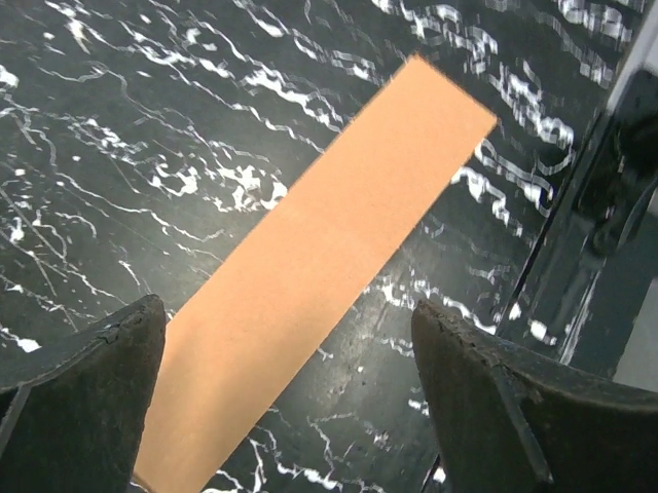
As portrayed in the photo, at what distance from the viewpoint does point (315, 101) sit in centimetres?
43.8

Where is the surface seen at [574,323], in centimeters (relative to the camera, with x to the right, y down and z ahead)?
(23.8, 7.5, 44.9)

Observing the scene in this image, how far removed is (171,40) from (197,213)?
6.90 inches

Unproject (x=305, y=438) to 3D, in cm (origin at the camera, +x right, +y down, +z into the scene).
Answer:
(-2.0, 16.3, 37.6)

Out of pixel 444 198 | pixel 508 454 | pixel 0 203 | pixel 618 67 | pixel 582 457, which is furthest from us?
pixel 618 67

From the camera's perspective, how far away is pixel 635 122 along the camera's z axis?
0.463 m

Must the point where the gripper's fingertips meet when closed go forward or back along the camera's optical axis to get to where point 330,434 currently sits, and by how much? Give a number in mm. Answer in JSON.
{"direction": "forward", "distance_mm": 232}

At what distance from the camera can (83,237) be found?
14.51 inches

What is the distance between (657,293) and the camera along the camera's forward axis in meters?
0.475

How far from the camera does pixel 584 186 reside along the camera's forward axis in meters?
0.477

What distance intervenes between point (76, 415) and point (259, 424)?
30.9 cm

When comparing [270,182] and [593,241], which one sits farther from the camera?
[593,241]

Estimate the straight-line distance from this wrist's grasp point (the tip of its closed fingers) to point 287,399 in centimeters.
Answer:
25.7

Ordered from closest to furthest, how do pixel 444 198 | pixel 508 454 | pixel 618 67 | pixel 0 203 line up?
pixel 508 454, pixel 0 203, pixel 444 198, pixel 618 67

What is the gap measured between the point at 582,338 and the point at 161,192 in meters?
0.422

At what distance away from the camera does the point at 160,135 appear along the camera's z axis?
400 mm

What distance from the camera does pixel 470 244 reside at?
0.443 m

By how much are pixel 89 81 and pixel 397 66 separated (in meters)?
0.301

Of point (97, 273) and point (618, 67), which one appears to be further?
point (618, 67)

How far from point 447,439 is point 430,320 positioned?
0.032 meters

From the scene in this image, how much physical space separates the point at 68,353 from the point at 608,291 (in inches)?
19.72

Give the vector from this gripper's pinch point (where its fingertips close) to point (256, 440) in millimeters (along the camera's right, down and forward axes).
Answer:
(-47, 143, 218)

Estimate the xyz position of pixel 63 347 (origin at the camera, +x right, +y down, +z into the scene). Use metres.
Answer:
(-0.059, 0.023, 0.094)

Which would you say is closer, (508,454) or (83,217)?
(508,454)

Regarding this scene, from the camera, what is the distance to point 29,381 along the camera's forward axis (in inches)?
2.86

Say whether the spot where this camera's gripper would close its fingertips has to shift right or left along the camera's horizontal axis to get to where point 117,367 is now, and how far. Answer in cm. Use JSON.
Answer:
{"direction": "left", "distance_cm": 3.7}

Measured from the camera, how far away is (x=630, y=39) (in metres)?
0.535
